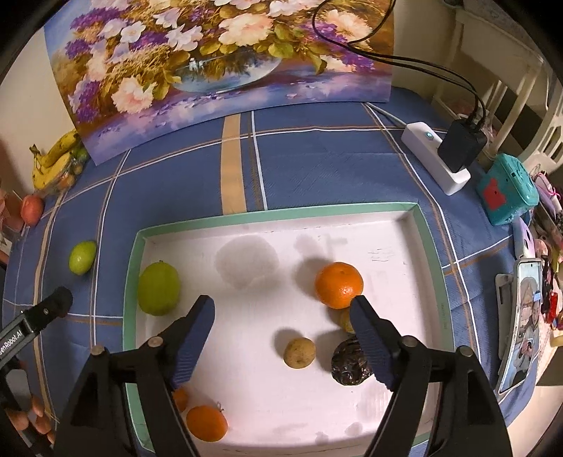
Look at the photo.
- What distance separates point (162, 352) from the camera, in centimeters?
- About 6.4 cm.
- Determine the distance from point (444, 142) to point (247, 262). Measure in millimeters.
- About 275 mm.
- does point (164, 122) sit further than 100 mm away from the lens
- Yes.
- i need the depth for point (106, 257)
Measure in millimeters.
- About 213 mm.
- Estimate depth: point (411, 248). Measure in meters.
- About 0.191 m.
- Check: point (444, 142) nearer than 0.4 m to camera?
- Yes.
